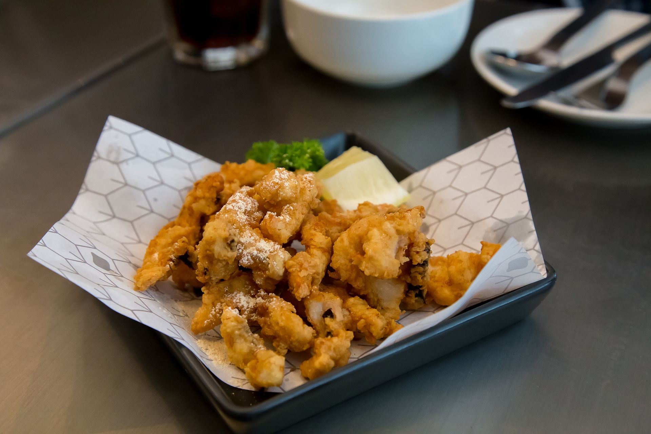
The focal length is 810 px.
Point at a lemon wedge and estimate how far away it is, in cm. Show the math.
Position in the image: (360, 180)
Opposite edges: (317, 172), (408, 193)
Span in pixels = √((408 − 317)² + (193 − 172)²) = 93 px
Physical span ≈ 5.1 cm
Depth = focal length × physical span ÷ span in pixels = 810 × 5.1 ÷ 93 = 44.4 cm
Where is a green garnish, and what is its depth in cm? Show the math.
Position in the image: (290, 154)
Opposite edges: (247, 152), (325, 157)
Span in pixels = √((325 − 247)² + (157 − 152)²) = 78 px
Physical span ≈ 4.3 cm
Depth = focal length × physical span ÷ span in pixels = 810 × 4.3 ÷ 78 = 44.7 cm
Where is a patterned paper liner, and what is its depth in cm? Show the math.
Position in the image: (164, 179)
Opposite edges: (32, 249), (532, 225)
Span in pixels = √((532 − 32)² + (249 − 225)²) = 501 px
Physical span ≈ 25.9 cm
Depth = focal length × physical span ÷ span in pixels = 810 × 25.9 ÷ 501 = 41.9 cm
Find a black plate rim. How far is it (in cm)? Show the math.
Position in the image: (375, 356)
Opposite edges: (222, 408), (554, 281)
Span in pixels = √((554 − 222)² + (408 − 281)²) = 355 px
Physical span ≈ 14.9 cm
Depth = focal length × physical span ÷ span in pixels = 810 × 14.9 ÷ 355 = 34.0 cm
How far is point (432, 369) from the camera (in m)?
0.376
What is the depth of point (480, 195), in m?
0.427
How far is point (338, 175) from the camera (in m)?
0.439
